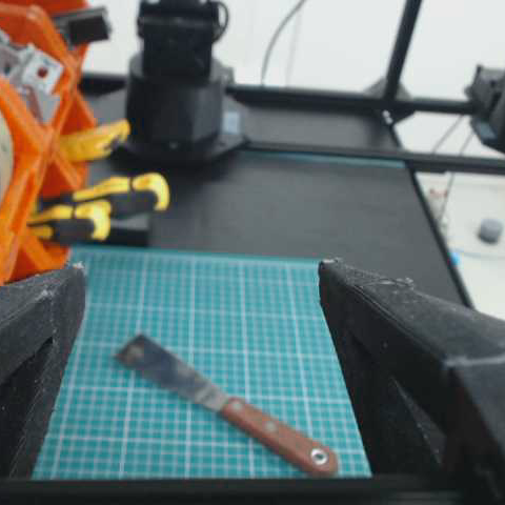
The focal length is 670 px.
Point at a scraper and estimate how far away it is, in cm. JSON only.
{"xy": [225, 405], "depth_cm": 56.5}
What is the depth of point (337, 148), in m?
0.991
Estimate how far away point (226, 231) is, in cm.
80.9
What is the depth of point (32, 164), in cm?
40.4
